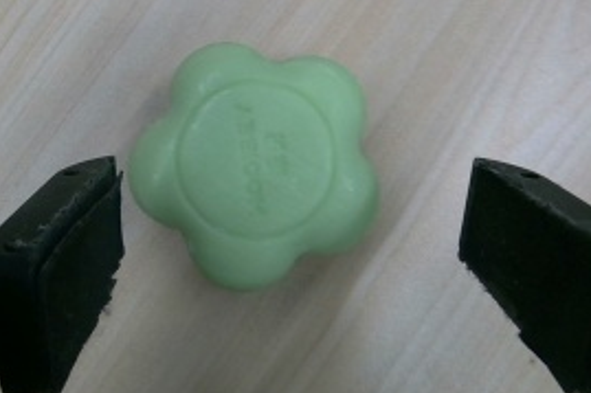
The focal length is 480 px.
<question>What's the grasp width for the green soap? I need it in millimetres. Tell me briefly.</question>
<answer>Probably around 60 mm.</answer>
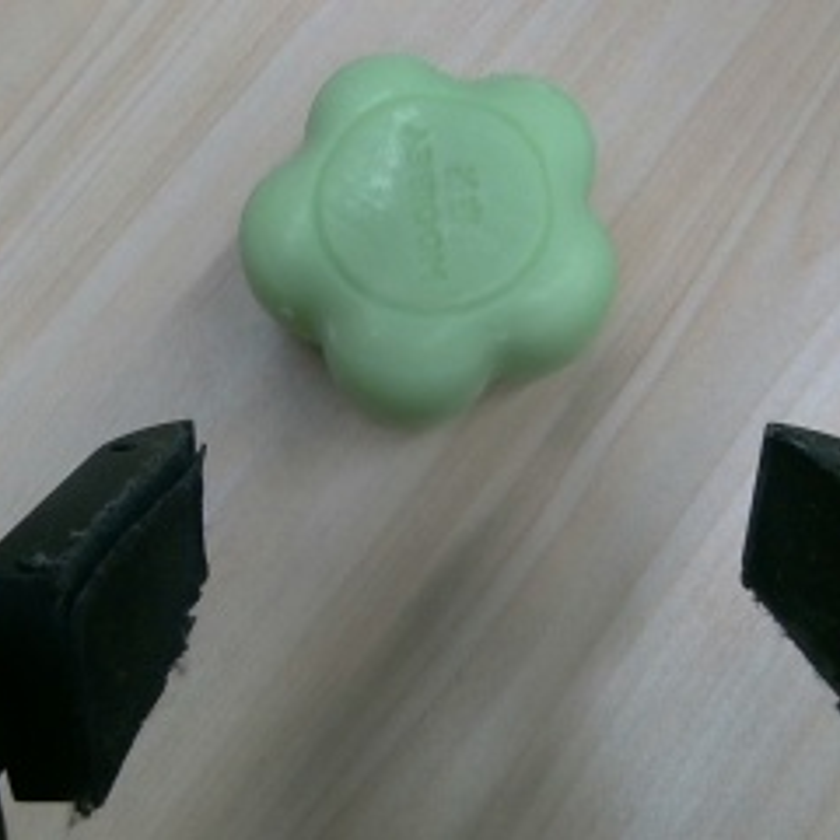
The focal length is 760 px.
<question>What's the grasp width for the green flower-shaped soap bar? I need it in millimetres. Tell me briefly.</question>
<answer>Probably around 62 mm.</answer>
